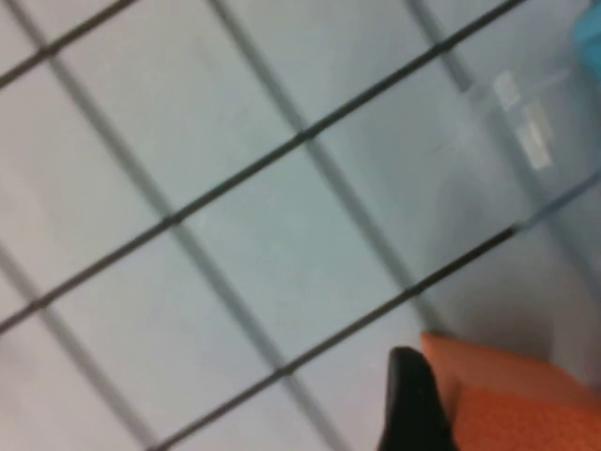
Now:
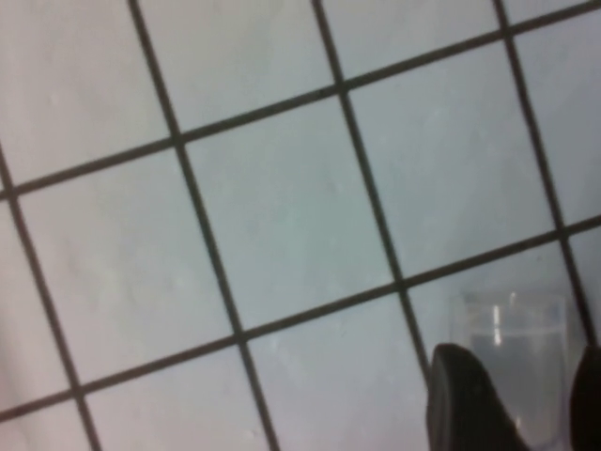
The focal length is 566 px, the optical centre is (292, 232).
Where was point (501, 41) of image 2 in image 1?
out of view
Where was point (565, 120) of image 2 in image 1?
out of view
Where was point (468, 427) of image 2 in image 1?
on the gripper
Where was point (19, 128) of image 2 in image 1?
out of view
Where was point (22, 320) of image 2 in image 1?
out of view
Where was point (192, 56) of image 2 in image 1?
out of view
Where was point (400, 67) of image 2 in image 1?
out of view
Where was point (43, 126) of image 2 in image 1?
out of view
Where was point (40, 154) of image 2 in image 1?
out of view
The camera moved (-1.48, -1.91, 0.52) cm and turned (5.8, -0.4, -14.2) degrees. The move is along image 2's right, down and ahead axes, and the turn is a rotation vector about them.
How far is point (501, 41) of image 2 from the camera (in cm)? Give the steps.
In image 1: out of view, so can't triangulate
Estimated depth ≈ 18.7 cm
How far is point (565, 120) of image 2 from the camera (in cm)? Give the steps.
In image 1: out of view, so can't triangulate
Estimated depth ≈ 19.0 cm
